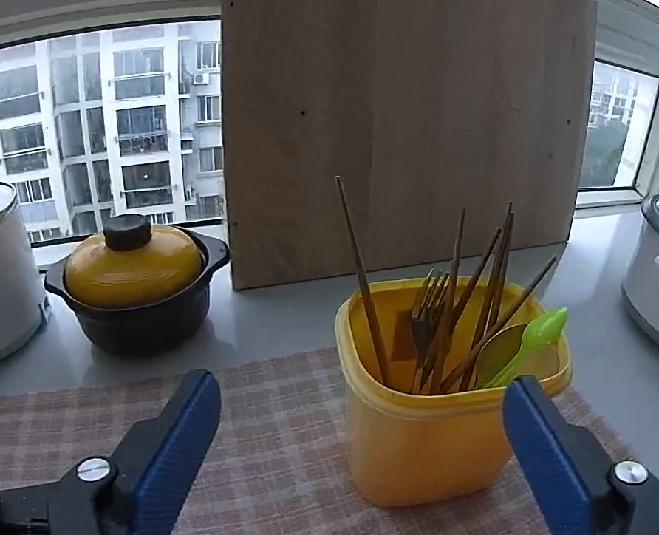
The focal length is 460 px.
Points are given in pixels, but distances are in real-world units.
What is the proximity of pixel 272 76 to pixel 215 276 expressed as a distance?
0.26 meters

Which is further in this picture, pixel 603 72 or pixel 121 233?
pixel 603 72

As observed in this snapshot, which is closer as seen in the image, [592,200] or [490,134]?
[490,134]

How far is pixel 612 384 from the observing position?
418 millimetres

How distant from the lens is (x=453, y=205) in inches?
23.47

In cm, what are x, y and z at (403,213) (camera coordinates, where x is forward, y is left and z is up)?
(57.7, -9.5, 6.9)

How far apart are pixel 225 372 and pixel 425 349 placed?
0.663 ft

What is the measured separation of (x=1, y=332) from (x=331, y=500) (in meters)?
0.37

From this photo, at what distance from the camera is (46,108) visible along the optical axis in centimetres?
48.5

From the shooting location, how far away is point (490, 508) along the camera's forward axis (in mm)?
304

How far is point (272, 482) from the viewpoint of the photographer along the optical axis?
0.33 meters

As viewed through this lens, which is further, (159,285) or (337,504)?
(159,285)

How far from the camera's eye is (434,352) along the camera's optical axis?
12.69 inches

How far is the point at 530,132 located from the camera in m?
0.59

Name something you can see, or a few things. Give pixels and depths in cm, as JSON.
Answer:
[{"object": "yellow tub", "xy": [426, 437], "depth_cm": 24.4}, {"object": "fork", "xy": [426, 304], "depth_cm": 32.7}, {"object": "wooden board", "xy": [404, 104], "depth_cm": 51.3}, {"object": "green spoon", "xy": [537, 335], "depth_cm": 27.8}]

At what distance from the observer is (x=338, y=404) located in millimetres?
399

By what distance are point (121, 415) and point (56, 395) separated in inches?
3.10

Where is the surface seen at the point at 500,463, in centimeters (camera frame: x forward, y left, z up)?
(29.0, -12.1, -14.2)
